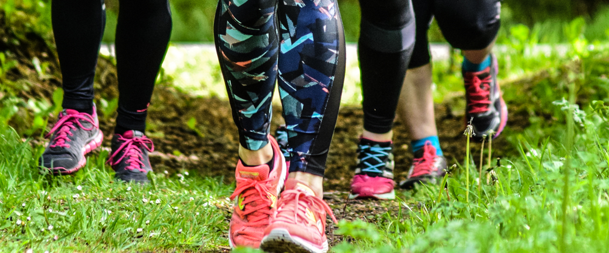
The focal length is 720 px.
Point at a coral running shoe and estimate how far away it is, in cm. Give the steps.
Location: (255, 199)
Endpoints: (239, 246), (276, 141)
Size in the image = √((276 − 239)² + (246 − 141)²) = 111 px
Physical size ≈ 19.7 cm
Distance from the camera = focal length × physical size / size in the image = 720 × 19.7 / 111 = 127.8 cm
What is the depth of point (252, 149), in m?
1.266
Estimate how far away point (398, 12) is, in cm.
141.1
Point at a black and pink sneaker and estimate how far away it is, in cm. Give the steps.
Location: (485, 102)
Endpoints: (488, 135), (490, 55)
Size in the image = √((490 − 488)² + (135 − 55)²) = 80 px
Physical size ≈ 19.6 cm
Distance from the camera = focal length × physical size / size in the image = 720 × 19.6 / 80 = 176.4 cm
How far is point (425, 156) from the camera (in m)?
1.679
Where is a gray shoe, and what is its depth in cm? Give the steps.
Location: (71, 141)
Endpoints: (50, 171), (95, 108)
Size in the image = √((95 − 50)² + (171 − 108)²) = 77 px
Physical size ≈ 16.6 cm
Distance from the camera = focal length × physical size / size in the image = 720 × 16.6 / 77 = 155.2 cm
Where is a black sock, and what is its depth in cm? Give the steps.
Location: (268, 164)
Endpoints: (241, 163), (273, 163)
Size in the image = 273 − 241 = 32 px
Physical size ≈ 5.9 cm
Distance from the camera = focal length × physical size / size in the image = 720 × 5.9 / 32 = 132.8 cm
